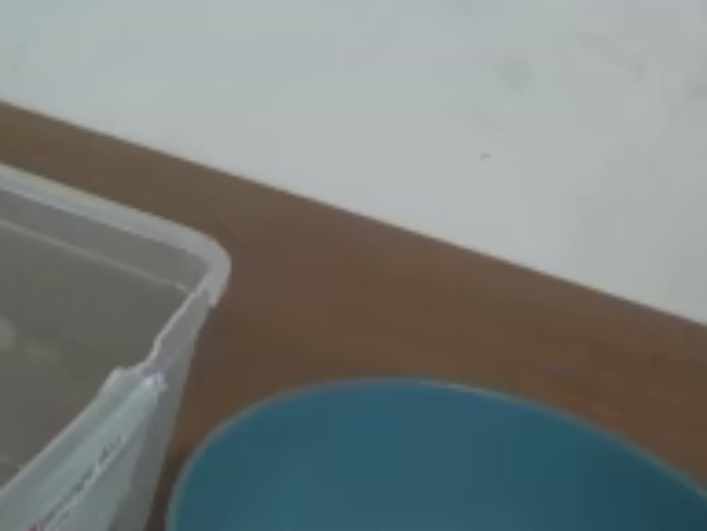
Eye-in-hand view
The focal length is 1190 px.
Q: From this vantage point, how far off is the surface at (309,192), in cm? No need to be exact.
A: 66 centimetres
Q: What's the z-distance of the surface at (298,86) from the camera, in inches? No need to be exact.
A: 25 inches
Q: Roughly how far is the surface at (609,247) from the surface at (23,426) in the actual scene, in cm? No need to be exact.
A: 35 centimetres
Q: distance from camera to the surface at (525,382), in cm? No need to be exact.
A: 53 centimetres
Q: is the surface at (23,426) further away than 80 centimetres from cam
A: no
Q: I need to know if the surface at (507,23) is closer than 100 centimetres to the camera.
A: yes
